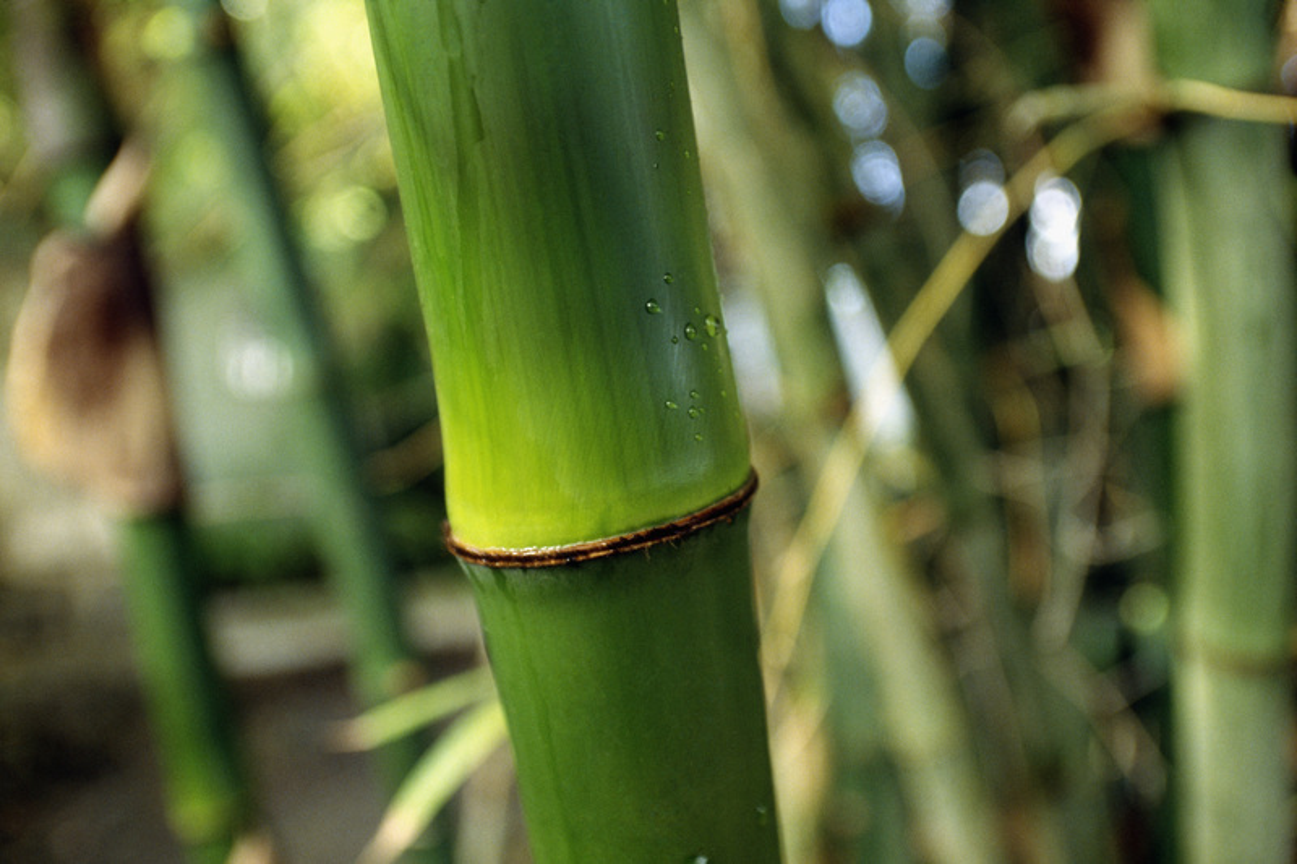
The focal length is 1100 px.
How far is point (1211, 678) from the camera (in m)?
0.395
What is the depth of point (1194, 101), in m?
0.350
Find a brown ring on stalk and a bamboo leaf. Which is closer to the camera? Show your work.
Brown ring on stalk: at (608, 542), depth: about 26.5 cm
Bamboo leaf: at (415, 710), depth: about 52.7 cm
Compare the depths: 26.5 < 52.7
Closer to the camera: brown ring on stalk
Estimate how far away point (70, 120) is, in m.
0.534
